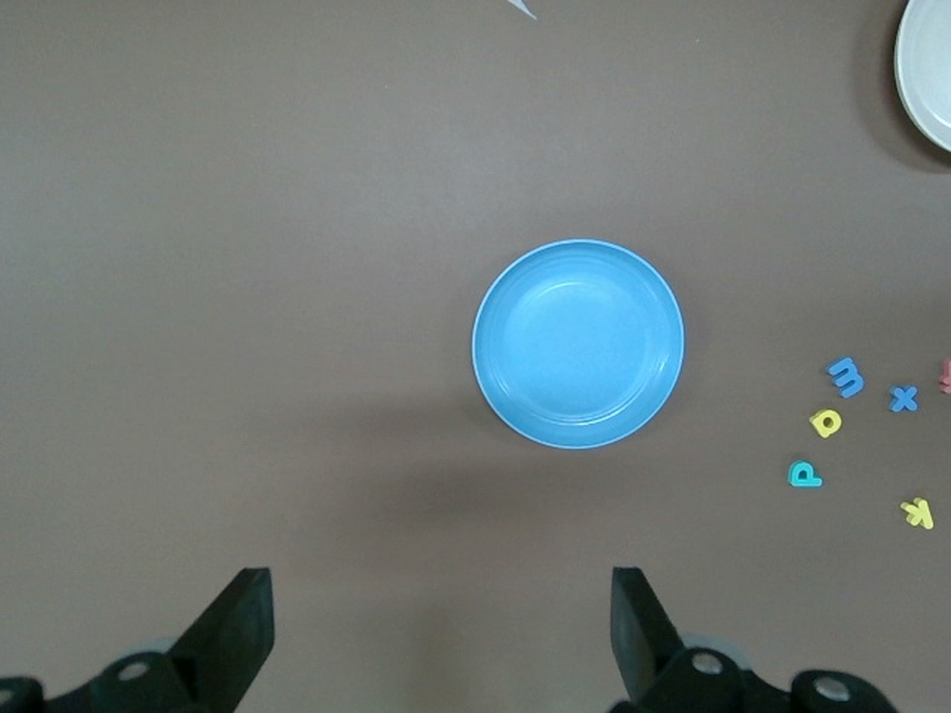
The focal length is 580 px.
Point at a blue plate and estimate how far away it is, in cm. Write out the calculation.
Position in the image: (580, 326)
Opposite edges: (473, 343), (682, 343)
Size in the image = 682 - 473 = 209 px
Real size: about 19.5 cm
Distance from the camera = focal length * real size / size in the image = 580 * 19.5 / 209 = 54.1 cm
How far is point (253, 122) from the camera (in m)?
0.527
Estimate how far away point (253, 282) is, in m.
0.551
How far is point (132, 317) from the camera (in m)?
0.556
